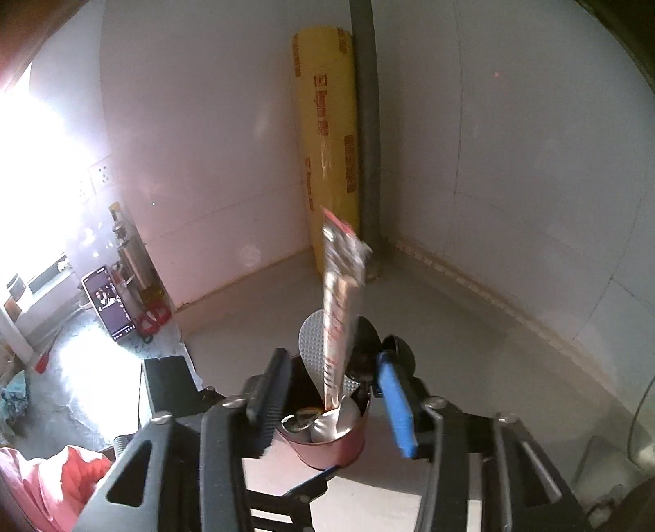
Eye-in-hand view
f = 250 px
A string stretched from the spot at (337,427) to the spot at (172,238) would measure 385mm.
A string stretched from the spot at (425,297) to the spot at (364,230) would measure 194mm.
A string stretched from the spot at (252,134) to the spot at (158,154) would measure 163mm.
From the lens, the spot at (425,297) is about 509mm away.
